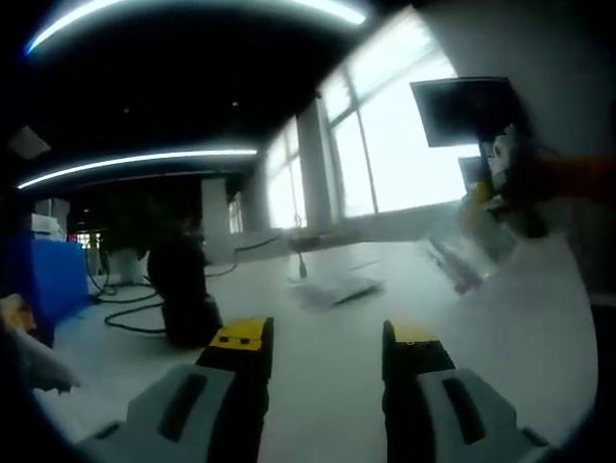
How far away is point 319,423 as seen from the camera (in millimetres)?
112

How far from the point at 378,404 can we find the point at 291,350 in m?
0.151

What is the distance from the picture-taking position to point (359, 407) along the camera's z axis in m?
0.122

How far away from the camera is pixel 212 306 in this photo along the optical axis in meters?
0.244

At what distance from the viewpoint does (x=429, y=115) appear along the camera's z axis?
0.874m

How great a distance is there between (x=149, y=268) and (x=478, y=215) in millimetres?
500

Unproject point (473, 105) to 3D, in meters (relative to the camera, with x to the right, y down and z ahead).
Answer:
(0.861, -0.691, 0.737)

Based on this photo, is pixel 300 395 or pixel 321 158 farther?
pixel 321 158

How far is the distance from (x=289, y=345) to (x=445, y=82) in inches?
52.37

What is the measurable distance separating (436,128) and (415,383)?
119.8 cm

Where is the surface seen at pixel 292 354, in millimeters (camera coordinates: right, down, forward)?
(-22, 153, 236)

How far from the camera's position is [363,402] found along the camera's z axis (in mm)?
127

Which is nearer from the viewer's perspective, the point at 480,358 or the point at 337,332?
the point at 480,358

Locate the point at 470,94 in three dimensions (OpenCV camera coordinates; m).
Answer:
(0.846, -0.754, 0.719)

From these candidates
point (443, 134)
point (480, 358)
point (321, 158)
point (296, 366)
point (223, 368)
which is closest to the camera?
point (223, 368)

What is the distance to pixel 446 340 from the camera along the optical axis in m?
0.176

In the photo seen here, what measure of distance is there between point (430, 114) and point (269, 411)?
4.134ft

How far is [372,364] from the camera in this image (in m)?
0.181

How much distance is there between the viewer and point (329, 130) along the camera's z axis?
8.385ft

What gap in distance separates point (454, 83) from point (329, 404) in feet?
4.470

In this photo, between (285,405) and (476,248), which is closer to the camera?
(285,405)

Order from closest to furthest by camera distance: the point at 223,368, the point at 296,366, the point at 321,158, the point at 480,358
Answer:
1. the point at 223,368
2. the point at 480,358
3. the point at 296,366
4. the point at 321,158

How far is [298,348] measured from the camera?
0.828 feet
